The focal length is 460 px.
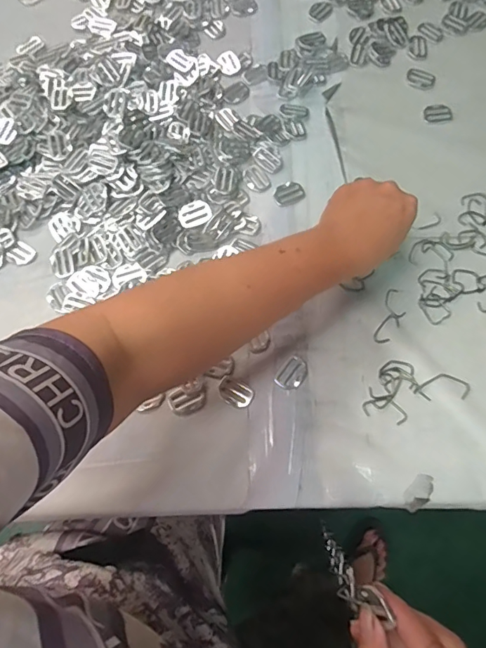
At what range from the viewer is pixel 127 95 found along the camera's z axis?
1.717ft

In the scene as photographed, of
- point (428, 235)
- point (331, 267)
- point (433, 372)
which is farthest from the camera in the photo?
point (428, 235)

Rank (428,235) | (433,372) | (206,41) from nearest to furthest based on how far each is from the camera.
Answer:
(433,372), (428,235), (206,41)

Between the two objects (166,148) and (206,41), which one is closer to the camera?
(166,148)

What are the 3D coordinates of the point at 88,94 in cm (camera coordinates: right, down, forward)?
(-17.4, -25.9, 52.4)

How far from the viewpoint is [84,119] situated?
0.511 meters

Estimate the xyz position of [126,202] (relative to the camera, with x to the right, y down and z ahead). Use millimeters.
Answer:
(-124, -129, 492)

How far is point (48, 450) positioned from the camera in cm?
24.0

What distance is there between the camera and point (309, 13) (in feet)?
1.944

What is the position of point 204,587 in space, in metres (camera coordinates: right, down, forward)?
(-0.040, 0.270, 0.475)

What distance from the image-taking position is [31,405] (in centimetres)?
23.3

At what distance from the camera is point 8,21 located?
23.40 inches

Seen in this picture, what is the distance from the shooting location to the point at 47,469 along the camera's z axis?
0.246m

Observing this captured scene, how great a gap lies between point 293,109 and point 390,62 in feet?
0.451

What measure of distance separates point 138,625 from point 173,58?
573 millimetres

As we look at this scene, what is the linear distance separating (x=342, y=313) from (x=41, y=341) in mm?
291

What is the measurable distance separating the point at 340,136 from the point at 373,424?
0.321 meters

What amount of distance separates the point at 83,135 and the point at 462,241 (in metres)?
0.420

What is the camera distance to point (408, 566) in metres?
1.018

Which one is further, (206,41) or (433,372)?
(206,41)

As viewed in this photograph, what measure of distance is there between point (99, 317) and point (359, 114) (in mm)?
408

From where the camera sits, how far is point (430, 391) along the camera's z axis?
0.432m

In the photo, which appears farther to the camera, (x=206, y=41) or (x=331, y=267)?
(x=206, y=41)
